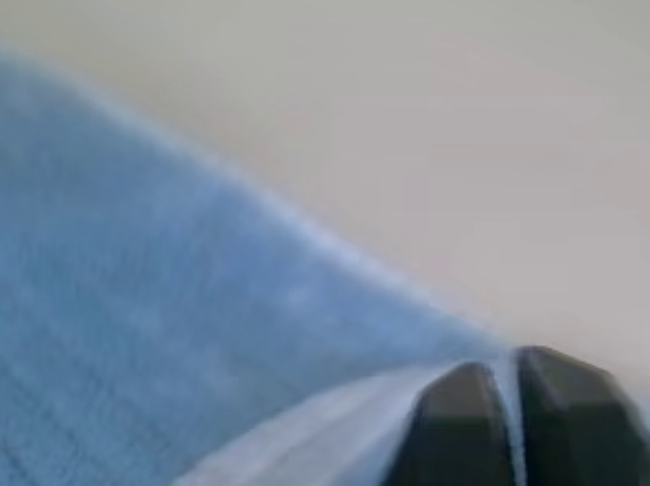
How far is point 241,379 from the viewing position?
0.583ft

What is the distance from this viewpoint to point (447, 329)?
0.637 feet

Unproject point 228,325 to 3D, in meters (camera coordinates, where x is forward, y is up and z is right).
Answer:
(0.192, -0.018, -0.021)

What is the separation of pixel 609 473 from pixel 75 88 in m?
0.23

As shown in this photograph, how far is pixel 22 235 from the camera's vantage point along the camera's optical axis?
21.1 cm

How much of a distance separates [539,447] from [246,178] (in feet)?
0.56

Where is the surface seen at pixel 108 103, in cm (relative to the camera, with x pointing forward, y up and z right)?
(26.0, 3.9, -6.1)

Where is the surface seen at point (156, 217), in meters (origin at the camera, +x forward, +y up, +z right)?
(0.219, 0.006, -0.041)

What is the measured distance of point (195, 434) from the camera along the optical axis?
0.542 ft

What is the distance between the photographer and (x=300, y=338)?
18.9 centimetres

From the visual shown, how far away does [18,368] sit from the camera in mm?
178

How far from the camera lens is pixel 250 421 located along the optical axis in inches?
6.62

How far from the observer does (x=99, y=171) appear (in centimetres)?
23.2

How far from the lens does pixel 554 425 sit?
0.243 feet
